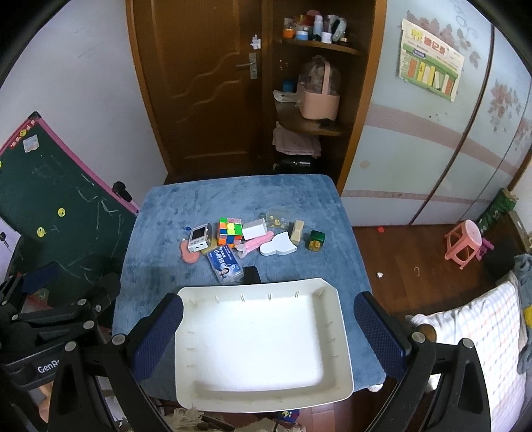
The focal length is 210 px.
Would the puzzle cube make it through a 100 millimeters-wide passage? yep
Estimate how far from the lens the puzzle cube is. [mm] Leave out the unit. 468
